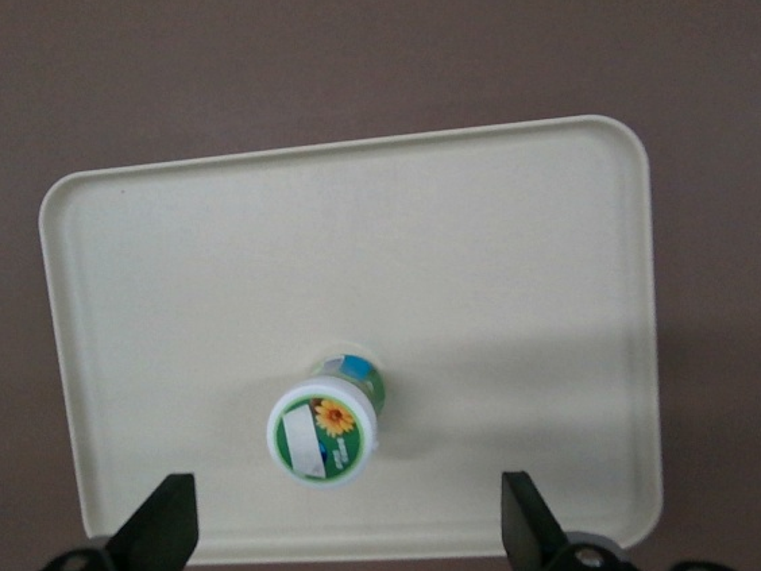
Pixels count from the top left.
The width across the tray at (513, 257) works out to 27.6 cm.
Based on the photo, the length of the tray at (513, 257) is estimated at 39.1 cm.
